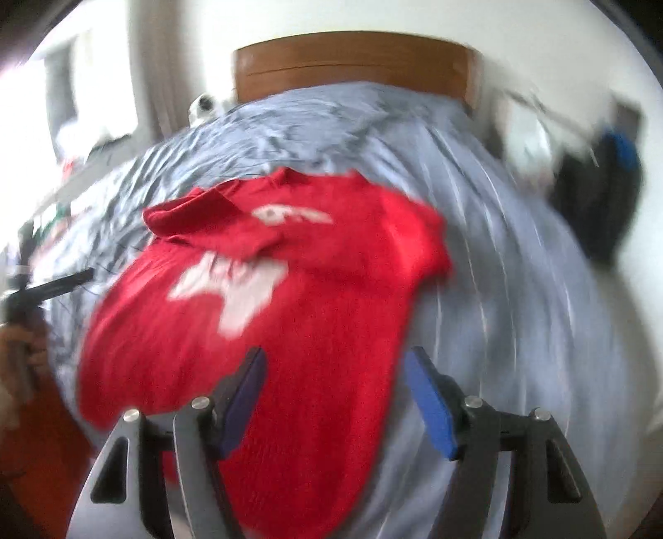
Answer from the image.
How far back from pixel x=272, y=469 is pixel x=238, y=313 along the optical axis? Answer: 3.1 inches
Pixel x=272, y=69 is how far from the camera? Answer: 51.8 inches
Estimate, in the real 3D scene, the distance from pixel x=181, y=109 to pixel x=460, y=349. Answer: 108.0 inches
